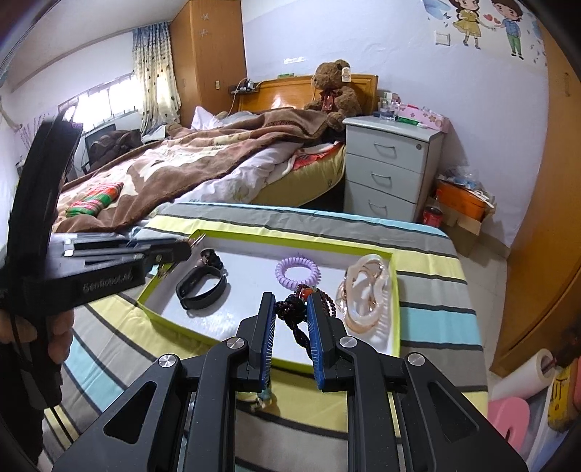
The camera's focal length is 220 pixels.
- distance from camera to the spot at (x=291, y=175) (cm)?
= 88.2
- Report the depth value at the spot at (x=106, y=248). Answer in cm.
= 14.8
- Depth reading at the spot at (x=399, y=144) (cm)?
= 76.5
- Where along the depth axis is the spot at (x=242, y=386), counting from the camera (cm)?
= 6.3
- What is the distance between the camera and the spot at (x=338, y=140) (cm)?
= 103.6
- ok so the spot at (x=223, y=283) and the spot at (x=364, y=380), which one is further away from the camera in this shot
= spot at (x=223, y=283)
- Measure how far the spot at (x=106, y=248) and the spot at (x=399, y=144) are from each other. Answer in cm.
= 96.0
